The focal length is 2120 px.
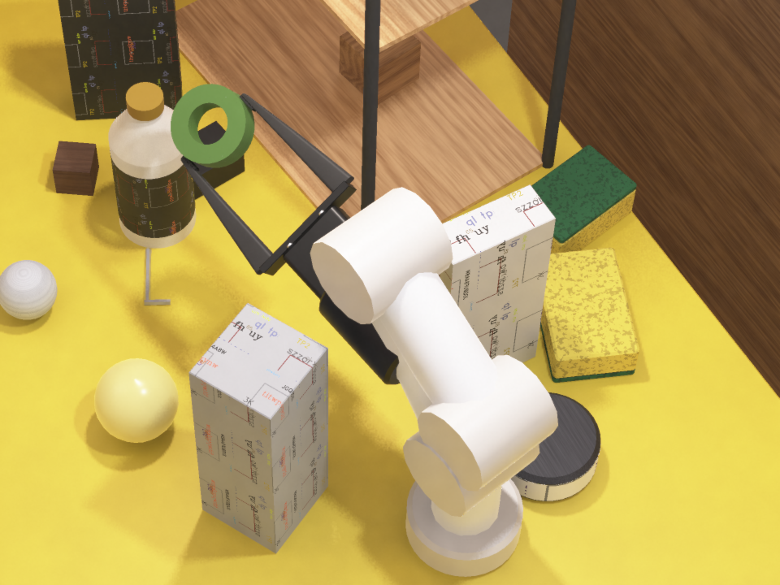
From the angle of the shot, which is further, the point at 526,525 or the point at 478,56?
the point at 478,56

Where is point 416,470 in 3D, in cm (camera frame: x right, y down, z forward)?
(2.0, 13.1, 157.1)

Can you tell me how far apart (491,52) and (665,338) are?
34.1cm

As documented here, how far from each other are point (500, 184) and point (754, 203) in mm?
476

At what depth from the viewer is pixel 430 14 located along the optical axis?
1604 mm

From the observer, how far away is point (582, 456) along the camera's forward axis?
166.5 cm

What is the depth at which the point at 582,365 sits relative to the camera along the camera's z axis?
5.665ft

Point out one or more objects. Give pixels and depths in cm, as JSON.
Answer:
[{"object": "box", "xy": [262, 426], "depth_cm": 149.9}]

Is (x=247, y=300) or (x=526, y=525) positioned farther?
(x=247, y=300)

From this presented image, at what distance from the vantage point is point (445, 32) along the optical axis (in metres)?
1.962

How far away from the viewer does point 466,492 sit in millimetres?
1529

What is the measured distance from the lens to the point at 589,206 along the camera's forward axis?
1800mm

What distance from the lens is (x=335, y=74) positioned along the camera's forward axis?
1922 mm

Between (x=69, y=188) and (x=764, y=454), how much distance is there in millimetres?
632

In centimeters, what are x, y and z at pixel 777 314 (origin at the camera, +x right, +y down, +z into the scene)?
(41.8, 2.4, 229.1)

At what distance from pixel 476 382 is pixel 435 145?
1.412 ft

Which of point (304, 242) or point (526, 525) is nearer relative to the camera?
point (304, 242)

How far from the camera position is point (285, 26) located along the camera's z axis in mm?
1954
